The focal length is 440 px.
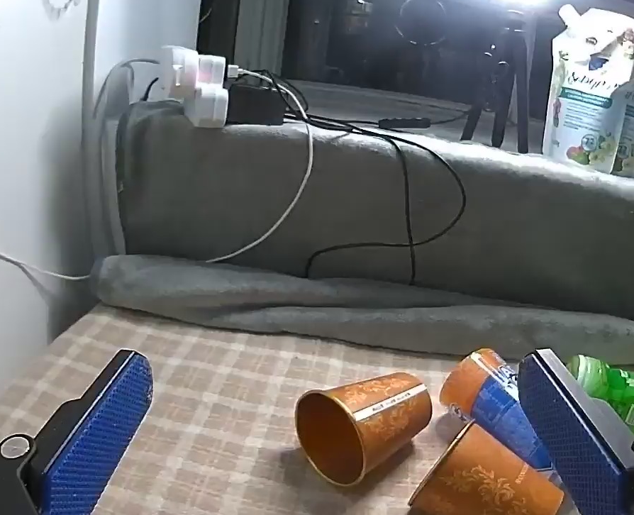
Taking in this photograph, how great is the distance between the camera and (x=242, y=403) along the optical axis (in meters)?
0.347

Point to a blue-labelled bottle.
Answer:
(500, 410)

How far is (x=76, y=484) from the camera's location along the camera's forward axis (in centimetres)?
6.9

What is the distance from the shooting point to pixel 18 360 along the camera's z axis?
37.7 cm

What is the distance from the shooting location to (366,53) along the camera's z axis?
1104 millimetres

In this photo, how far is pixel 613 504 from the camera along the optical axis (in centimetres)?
5.7

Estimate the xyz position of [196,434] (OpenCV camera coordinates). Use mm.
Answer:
(-93, 136, 308)

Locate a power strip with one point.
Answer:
(210, 87)

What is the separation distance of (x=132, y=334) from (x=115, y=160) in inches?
7.43

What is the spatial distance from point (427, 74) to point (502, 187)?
32.89 inches

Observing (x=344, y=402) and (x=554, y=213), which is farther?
(x=554, y=213)

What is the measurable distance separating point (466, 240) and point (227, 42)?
0.877m

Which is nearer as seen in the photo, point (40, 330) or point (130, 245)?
point (40, 330)

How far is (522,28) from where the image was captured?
16.97 inches

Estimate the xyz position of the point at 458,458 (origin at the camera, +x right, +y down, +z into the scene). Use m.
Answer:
(0.083, 0.123, 0.234)

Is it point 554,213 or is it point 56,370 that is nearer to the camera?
point 56,370

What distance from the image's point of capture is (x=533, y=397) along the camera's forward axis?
0.098 m

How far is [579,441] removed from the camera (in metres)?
0.074
